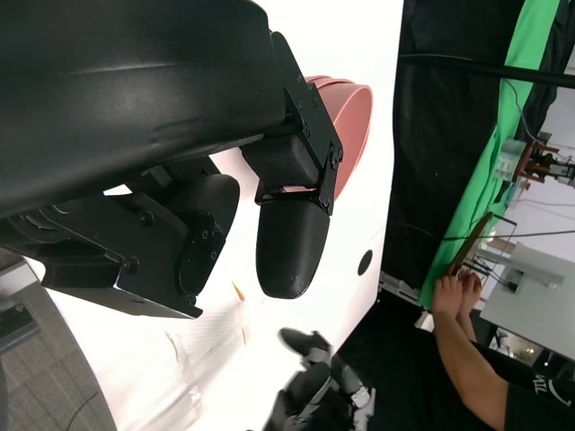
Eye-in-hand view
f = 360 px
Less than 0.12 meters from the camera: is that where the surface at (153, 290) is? Yes.
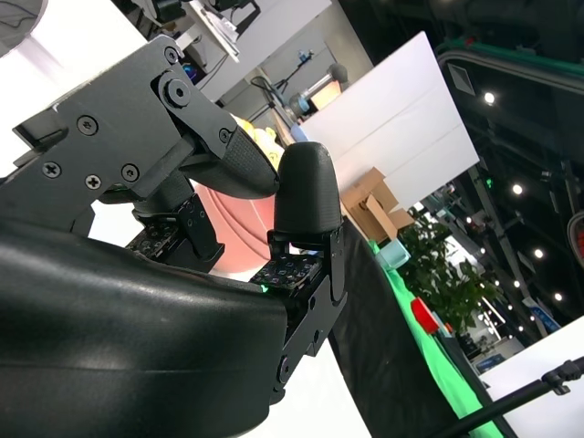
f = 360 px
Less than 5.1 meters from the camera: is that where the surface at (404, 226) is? Yes.
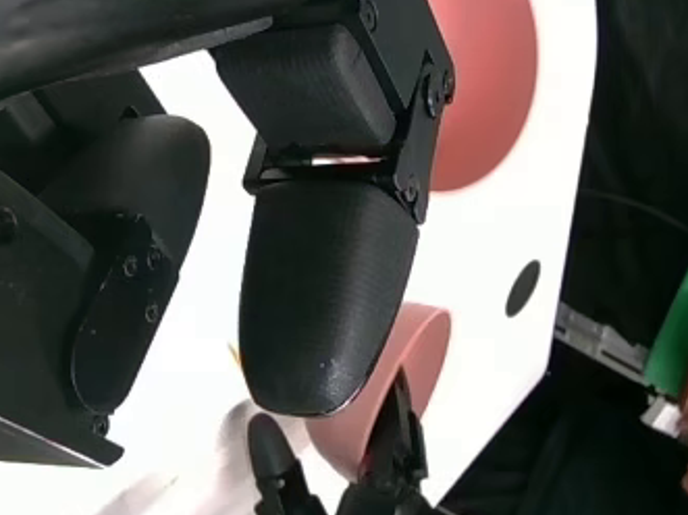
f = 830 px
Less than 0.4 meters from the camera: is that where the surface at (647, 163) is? No.
